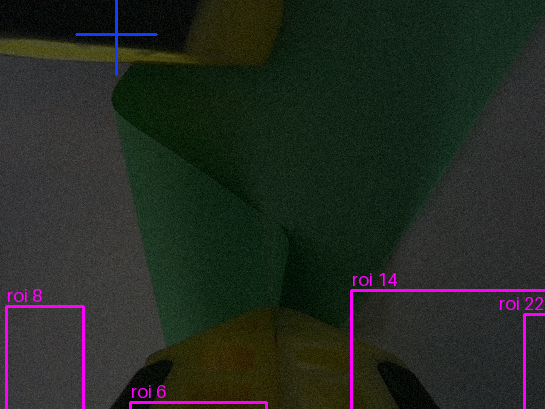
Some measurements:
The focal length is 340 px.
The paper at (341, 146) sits 87 millimetres from the camera.
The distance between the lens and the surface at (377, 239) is 83 millimetres.
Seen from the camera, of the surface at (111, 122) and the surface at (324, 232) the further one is the surface at (111, 122).
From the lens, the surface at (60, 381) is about 153 millimetres away.
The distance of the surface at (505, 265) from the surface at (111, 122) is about 136 millimetres.
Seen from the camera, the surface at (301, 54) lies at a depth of 91 millimetres.
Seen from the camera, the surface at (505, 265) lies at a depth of 71 millimetres.
